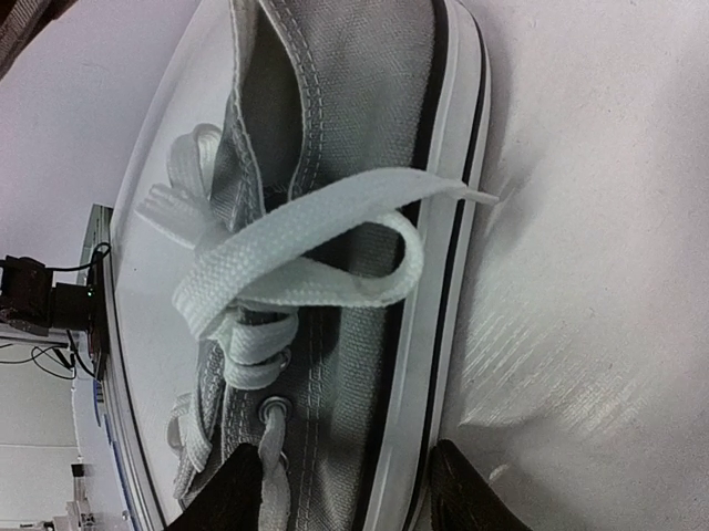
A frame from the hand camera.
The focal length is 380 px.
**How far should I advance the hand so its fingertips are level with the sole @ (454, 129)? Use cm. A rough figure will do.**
Approx. 3 cm

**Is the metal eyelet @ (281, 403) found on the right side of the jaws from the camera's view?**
No

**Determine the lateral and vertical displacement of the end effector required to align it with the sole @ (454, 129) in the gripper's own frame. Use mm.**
25 mm to the right; 79 mm up

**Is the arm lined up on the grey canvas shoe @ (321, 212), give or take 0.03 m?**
No

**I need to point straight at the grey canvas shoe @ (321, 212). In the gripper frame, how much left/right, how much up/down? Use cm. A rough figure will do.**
1 cm to the left; 6 cm up

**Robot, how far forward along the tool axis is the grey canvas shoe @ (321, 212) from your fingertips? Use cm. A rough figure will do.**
Approx. 1 cm

